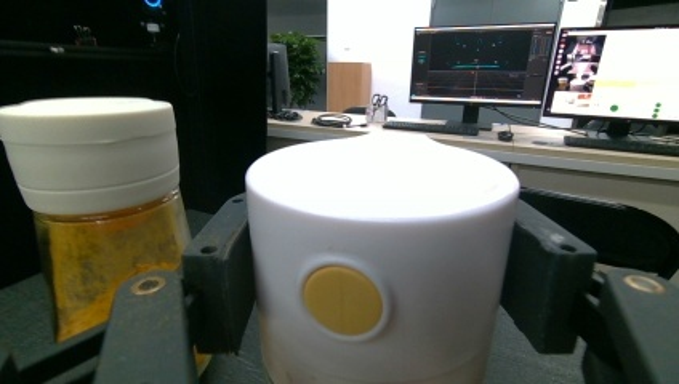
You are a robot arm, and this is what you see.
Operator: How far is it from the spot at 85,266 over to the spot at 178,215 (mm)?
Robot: 45 millimeters
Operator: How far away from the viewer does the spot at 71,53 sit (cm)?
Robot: 107.5 centimeters
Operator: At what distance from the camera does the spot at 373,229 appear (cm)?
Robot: 5.5 centimeters
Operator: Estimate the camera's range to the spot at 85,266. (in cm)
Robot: 14.9 centimeters
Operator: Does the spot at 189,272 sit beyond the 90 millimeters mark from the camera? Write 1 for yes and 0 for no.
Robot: 0
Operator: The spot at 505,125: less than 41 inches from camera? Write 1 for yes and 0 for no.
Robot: 0
